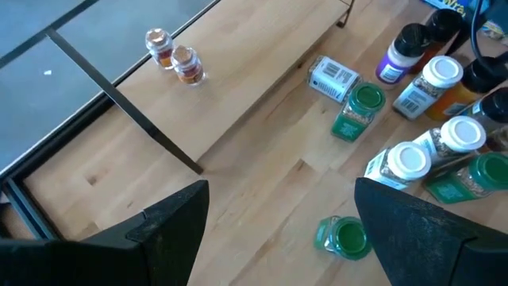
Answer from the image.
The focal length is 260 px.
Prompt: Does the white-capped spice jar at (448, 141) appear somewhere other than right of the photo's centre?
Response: No

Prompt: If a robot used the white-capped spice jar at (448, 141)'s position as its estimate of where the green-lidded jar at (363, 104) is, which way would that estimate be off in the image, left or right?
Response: Right

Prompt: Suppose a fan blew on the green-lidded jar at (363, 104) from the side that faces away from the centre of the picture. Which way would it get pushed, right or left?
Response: Left

